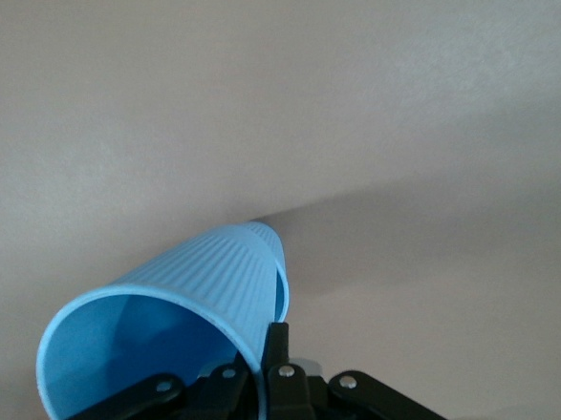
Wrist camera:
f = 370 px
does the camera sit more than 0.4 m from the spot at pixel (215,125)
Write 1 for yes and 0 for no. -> 0
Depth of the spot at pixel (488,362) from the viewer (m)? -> 0.345 m
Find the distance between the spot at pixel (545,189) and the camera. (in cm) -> 31.2 cm
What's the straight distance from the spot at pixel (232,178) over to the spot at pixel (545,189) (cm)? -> 27.4 cm
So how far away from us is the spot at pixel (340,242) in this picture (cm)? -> 33.9 cm
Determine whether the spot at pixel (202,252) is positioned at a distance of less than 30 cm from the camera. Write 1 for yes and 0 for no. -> 1
